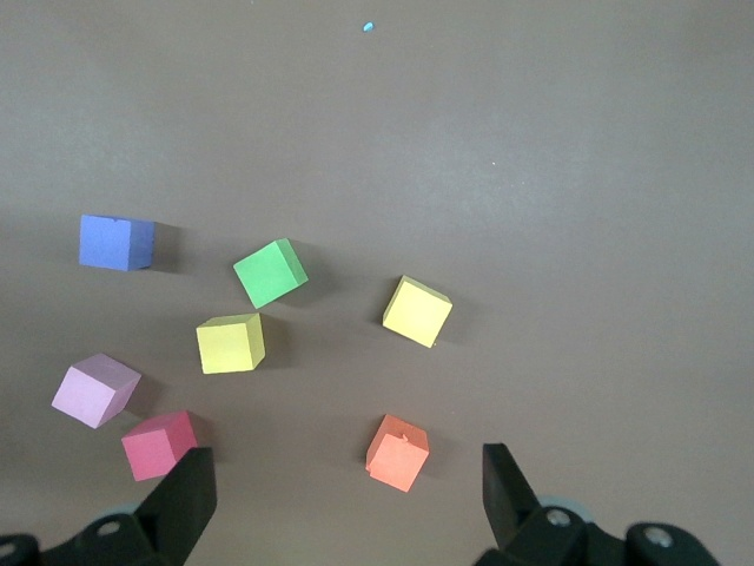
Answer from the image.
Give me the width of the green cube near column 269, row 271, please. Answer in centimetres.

7.3

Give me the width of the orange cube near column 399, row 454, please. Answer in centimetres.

6.8

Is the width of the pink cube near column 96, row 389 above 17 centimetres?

no

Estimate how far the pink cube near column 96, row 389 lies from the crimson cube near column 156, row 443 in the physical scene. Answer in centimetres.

9.9

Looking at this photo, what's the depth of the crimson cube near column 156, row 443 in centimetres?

56.9

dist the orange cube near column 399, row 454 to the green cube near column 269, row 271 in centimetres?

27.2

